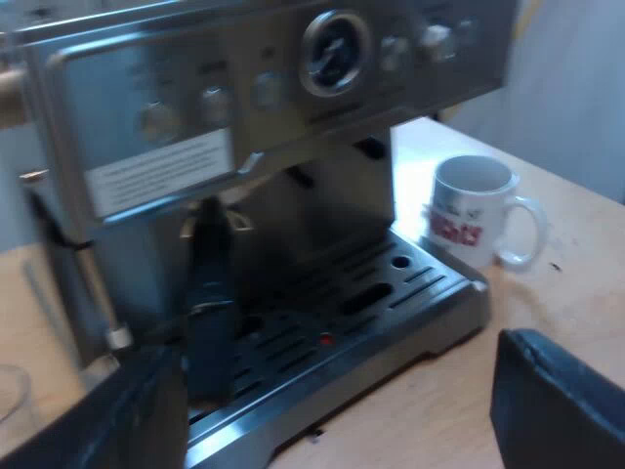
Where along the depth axis is the dark handle at (210, 293), counting from the camera? Roughly is fine. Write numbers in words.
Answer: two hundred eighty-six millimetres
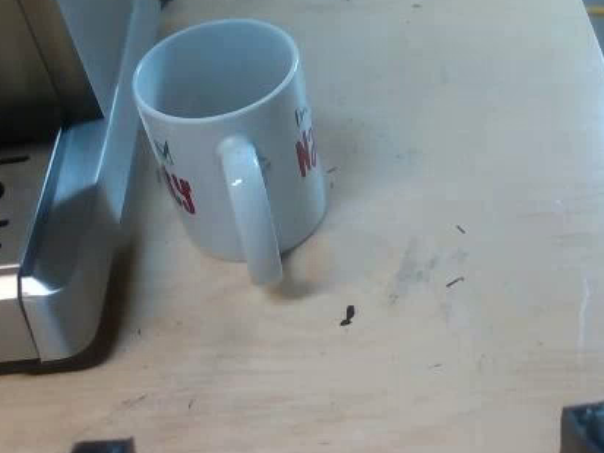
Where along the depth axis is the pale wooden tabletop at (478, 360), counting from the camera? Roughly is fine. Write numbers in words.
Answer: four hundred three millimetres
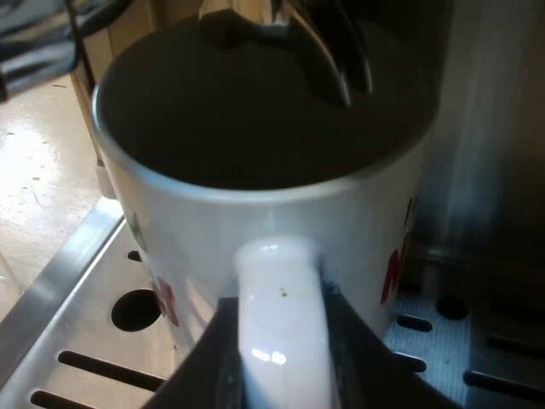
Where along the depth axis is the mug at (256, 213), counting from the camera? Roughly is fine. Write numbers in words.
Answer: ninety-nine millimetres
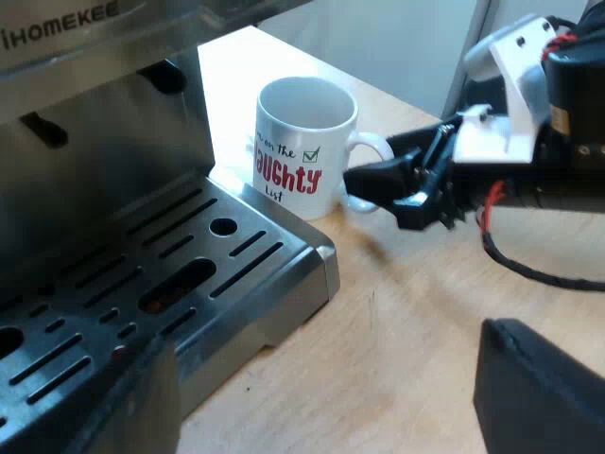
Where along the depth axis is the drip tray at (284, 260), counting from the camera? Roughly is fine. Write numbers in words.
Answer: three hundred seventy-two millimetres
